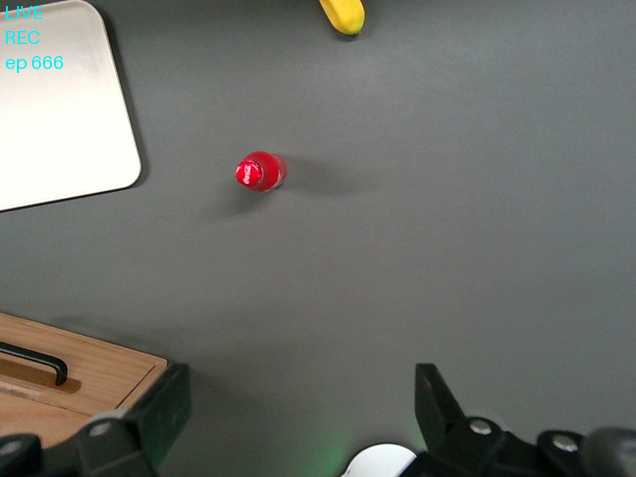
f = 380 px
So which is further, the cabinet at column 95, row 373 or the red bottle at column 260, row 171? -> cabinet
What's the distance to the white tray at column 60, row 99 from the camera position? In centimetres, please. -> 57.2
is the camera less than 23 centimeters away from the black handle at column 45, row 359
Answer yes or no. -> No.
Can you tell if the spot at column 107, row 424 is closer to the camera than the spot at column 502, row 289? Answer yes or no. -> Yes.
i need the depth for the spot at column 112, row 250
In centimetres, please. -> 61.5
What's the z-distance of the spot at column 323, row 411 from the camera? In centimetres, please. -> 67.6
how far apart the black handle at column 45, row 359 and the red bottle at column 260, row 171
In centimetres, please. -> 40.9
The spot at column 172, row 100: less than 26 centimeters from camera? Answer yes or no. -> No.
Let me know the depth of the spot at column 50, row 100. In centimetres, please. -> 57.2
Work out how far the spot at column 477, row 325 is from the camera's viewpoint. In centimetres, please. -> 65.8
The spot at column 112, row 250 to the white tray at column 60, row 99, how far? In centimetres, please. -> 24.0
